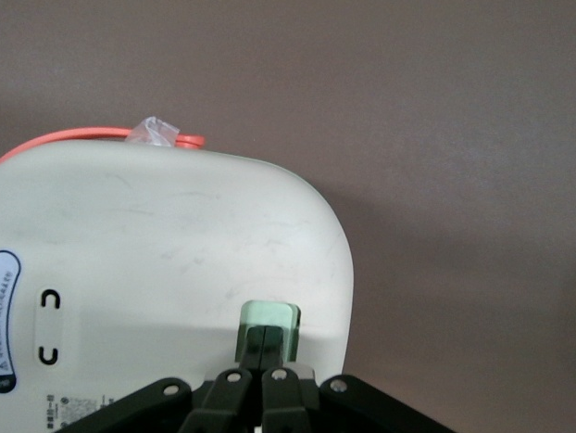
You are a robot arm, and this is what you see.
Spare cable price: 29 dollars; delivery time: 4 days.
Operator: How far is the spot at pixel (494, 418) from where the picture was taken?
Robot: 36.1 cm
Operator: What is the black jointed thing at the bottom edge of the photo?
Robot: It looks like the gripper of the robot or hand-held tool carrying the camera.
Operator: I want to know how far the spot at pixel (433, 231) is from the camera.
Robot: 33.7 cm
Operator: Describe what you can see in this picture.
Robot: A white object with rounded corners sits against a plain brown surface, with an orange cord-like strip and a bit of clear plastic at its top edge. Black gripper parts come in from the bottom, next to a small pale green piece. Part of a label and some printed markings show on the left.
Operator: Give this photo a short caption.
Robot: A gripper reaches over a white, rounded object on a plain brown background.
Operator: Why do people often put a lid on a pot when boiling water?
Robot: A lid keeps the heat in, so the water boils faster.
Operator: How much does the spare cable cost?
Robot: The spare cable costs 29 dollars.
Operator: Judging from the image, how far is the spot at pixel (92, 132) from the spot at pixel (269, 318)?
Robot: 12.7 cm
